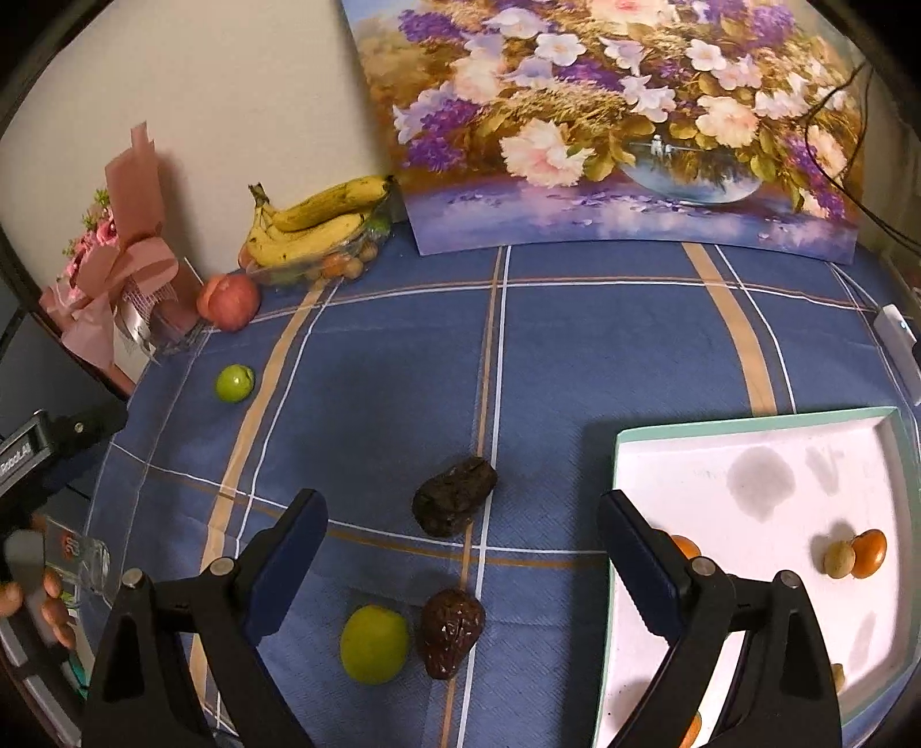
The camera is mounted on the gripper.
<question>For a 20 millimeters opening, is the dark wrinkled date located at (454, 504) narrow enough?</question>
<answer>No</answer>
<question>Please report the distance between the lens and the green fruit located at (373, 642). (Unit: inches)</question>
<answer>Around 6 inches.</answer>
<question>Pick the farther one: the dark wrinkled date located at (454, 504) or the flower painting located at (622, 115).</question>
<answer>The flower painting is the more distant one.</answer>
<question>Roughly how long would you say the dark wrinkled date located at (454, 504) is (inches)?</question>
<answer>2 inches end to end.</answer>
